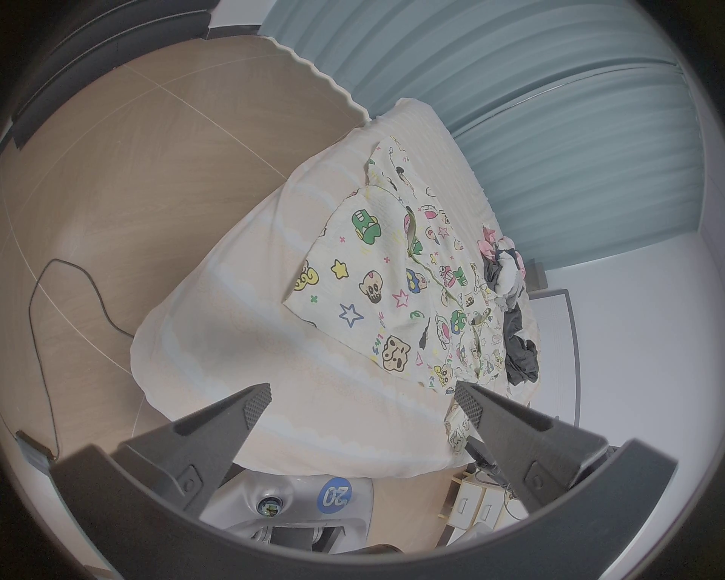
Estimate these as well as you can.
Prompt: the spot at pixel (508, 254) further than 90 cm from cam
Response: no

Prompt: The spot at pixel (273, 449) is how far from the spot at pixel (384, 435)? Tell me briefly.
Response: Around 13.4 cm.

Prompt: The spot at pixel (225, 170) and the spot at pixel (508, 254): distance? Tell me briefly.
Response: Around 106.1 cm, point to point.

Prompt: Need depth of the spot at pixel (225, 170) from the camera. Tell me briefly.
Response: 51.5 cm or so.

Prompt: Quick one: how much further out is the spot at pixel (366, 115) than the spot at pixel (259, 171)? Tell me briefly.
Response: Just about 53.9 cm.

